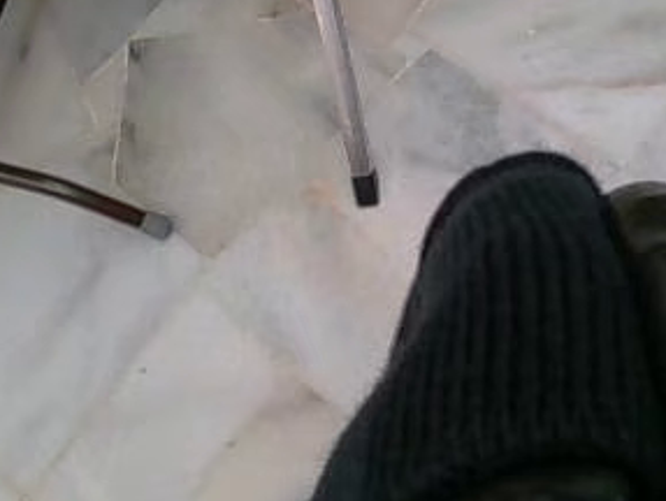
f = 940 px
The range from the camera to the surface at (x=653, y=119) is 84.8 centimetres.
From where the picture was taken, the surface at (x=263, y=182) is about 94.5 centimetres away.
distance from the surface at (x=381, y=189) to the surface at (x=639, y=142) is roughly 24.8 centimetres
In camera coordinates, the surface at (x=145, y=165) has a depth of 99.8 centimetres.
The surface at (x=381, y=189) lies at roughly 90.2 centimetres from the camera.
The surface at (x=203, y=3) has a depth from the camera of 108.2 centimetres.
